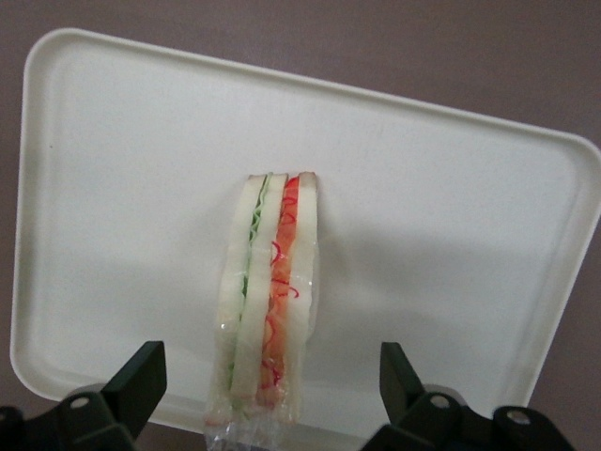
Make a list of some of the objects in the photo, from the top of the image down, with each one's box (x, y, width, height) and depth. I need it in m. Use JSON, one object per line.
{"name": "white plastic tray", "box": [11, 30, 590, 419], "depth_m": 0.246}
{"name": "wrapped sandwich", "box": [205, 172, 111, 279], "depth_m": 0.189}

